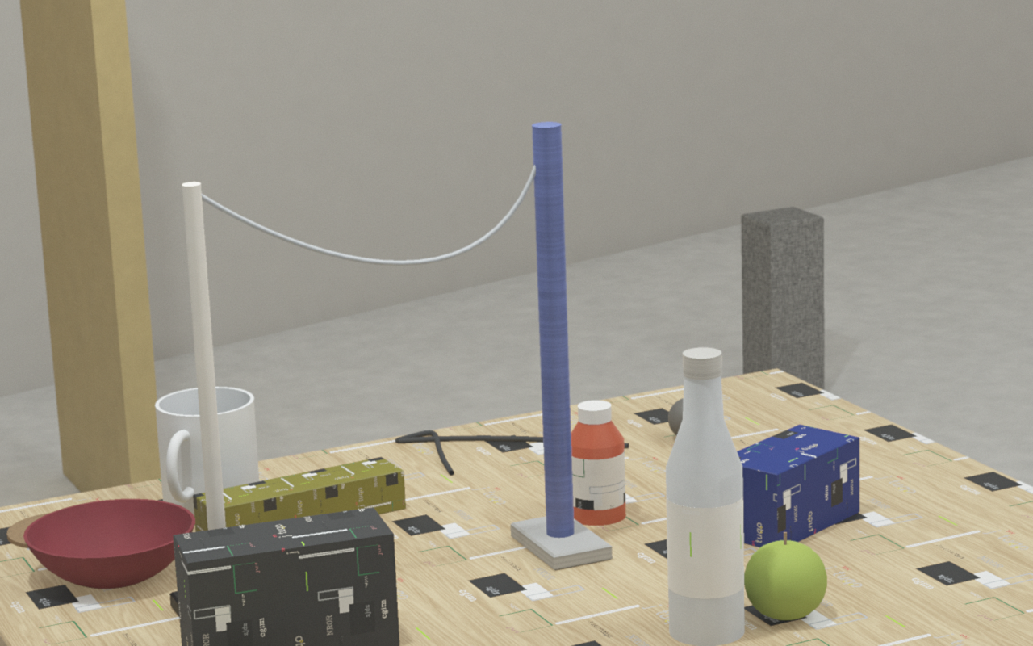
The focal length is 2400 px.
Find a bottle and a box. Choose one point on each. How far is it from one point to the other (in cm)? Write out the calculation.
Bottle: pixel (704, 513), depth ≈ 185.7 cm
Box: pixel (290, 583), depth ≈ 186.7 cm
Gap across the image ≈ 32.6 cm
Depth gap = 186.7 − 185.7 = 1.0 cm
Straight-line distance = √(gap across the image² + depth gap²) = √(32.6² + 1.0²) = 32.6 cm
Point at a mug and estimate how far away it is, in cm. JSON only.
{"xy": [188, 442], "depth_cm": 220.0}
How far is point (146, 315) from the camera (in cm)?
405.3
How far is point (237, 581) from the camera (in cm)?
185.4
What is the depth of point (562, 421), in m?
2.06
